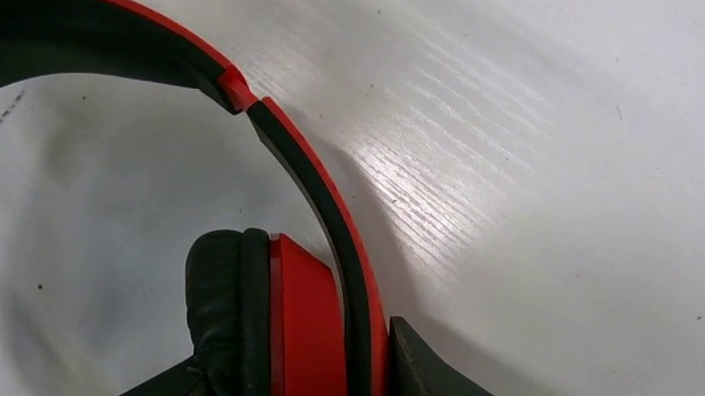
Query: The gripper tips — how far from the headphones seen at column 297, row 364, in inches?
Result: 1.8 inches.
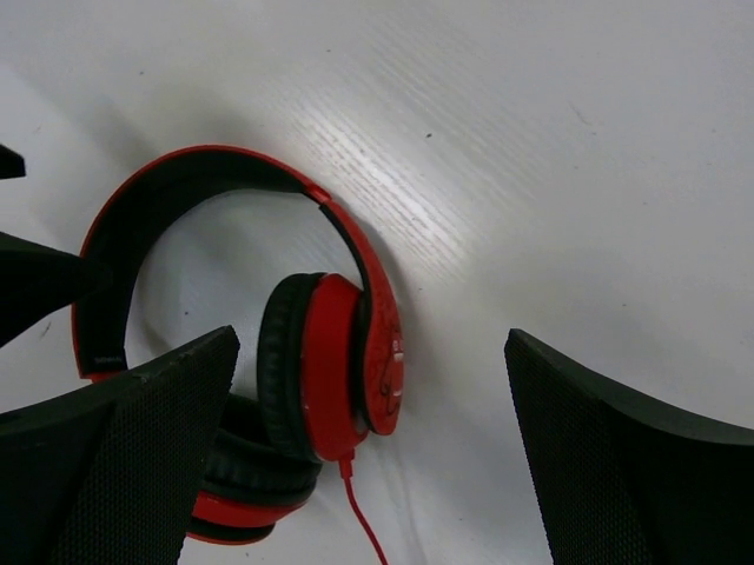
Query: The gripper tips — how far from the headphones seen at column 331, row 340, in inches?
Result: 1.8 inches.
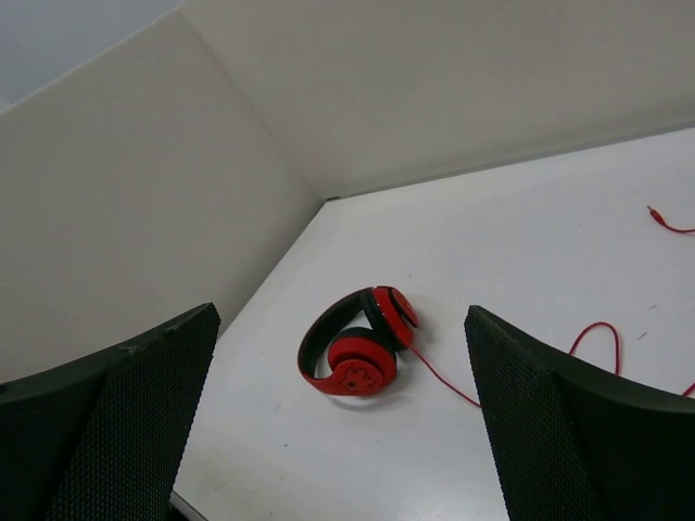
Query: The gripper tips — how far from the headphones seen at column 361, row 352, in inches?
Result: 14.5 inches.
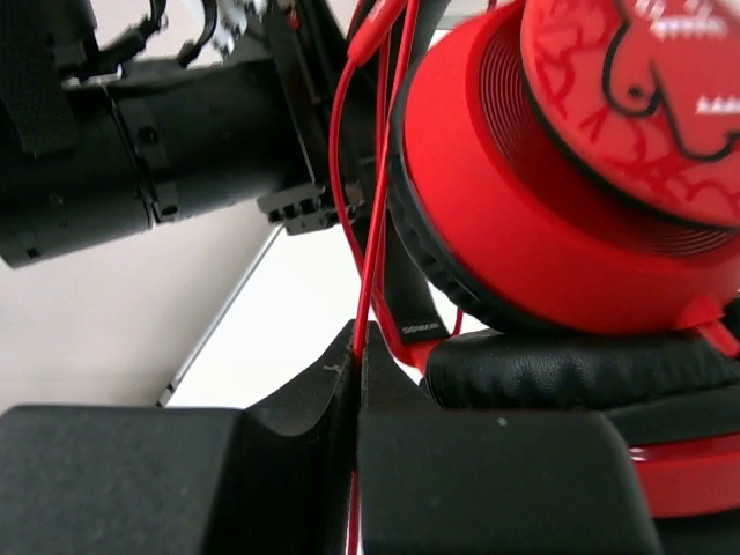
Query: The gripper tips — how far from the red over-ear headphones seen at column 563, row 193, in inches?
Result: 3.1 inches.
